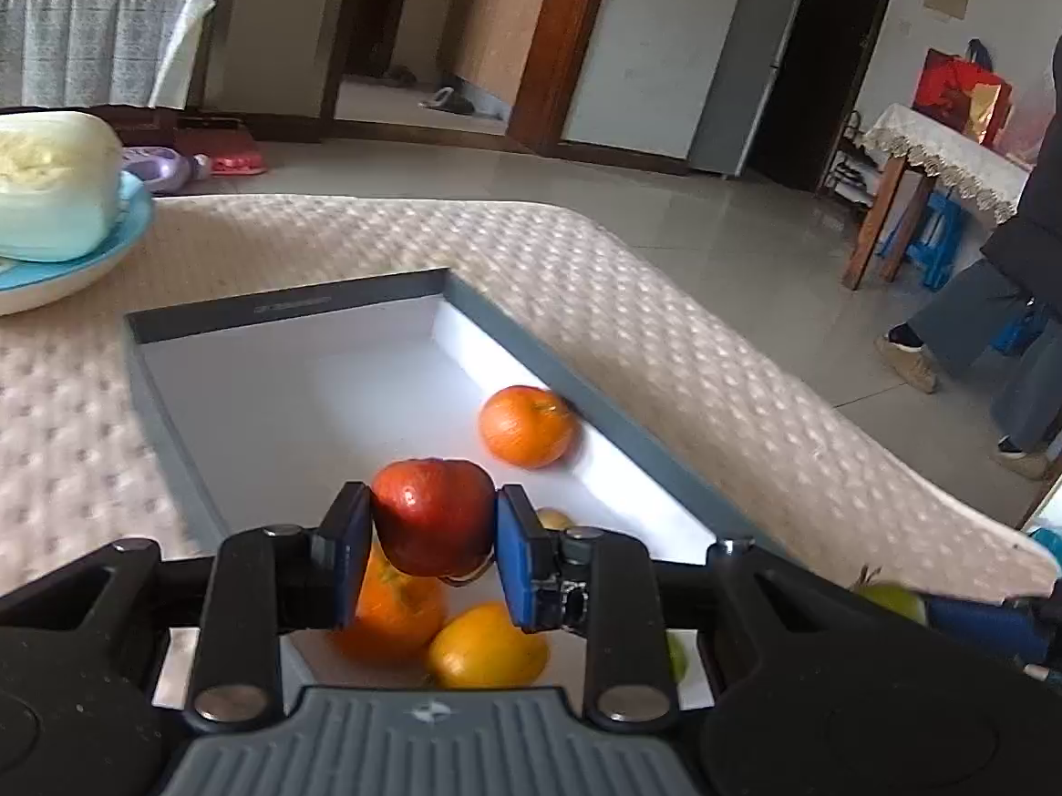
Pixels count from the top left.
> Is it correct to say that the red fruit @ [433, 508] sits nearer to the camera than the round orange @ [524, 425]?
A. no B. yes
B.
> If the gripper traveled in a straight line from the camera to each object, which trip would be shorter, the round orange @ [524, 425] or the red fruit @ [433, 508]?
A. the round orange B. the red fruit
B.
